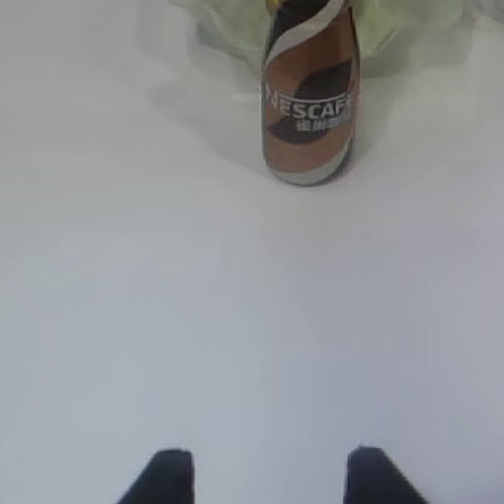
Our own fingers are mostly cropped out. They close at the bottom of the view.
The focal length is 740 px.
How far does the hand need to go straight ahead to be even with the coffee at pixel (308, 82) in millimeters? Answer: 326 mm
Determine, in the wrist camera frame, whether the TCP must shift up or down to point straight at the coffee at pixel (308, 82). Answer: Up
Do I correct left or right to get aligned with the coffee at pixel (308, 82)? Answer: Right
